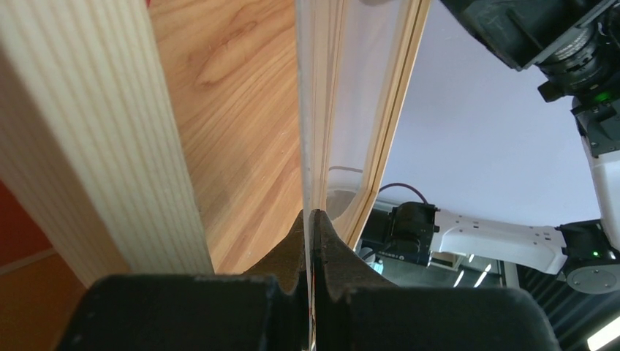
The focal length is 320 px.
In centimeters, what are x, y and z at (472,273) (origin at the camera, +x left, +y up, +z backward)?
(-235.2, -141.5, -470.5)

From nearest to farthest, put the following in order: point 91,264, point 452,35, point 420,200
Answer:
point 91,264 < point 452,35 < point 420,200

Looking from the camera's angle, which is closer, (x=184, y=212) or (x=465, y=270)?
(x=184, y=212)

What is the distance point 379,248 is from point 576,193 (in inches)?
21.71

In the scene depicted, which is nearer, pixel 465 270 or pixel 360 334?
pixel 360 334

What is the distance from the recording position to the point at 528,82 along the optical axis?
0.635 metres

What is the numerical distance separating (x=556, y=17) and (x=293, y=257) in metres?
0.316

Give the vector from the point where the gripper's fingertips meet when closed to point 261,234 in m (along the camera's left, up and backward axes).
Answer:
(0.032, -0.017, -0.044)

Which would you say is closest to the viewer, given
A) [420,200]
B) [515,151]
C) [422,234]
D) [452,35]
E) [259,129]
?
[259,129]

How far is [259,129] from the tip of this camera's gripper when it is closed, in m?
0.052

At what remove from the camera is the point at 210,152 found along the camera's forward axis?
0.124 m

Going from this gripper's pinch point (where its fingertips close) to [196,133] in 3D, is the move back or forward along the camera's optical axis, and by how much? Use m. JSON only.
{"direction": "back", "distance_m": 0.036}

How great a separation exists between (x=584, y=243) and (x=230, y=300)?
2.032 feet

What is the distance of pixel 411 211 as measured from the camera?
1.865 feet

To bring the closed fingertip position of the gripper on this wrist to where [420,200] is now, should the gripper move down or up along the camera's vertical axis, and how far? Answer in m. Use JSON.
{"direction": "down", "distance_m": 0.047}

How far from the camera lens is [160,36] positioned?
8.9 centimetres

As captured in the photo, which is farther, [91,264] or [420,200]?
[420,200]

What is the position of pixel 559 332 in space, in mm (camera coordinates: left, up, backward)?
(-2603, -1640, -3332)

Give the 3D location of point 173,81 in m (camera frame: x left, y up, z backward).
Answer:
(0.044, 0.030, -0.097)

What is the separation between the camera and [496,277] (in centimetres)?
464.0

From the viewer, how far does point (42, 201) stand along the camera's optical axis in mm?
53

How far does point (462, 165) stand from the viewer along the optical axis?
816mm

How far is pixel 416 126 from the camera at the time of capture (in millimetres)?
781

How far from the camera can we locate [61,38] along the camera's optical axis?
42 mm

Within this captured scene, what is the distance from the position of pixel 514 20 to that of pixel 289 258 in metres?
0.292

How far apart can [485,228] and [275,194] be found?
0.464 meters

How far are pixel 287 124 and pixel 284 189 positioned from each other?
4.5cm
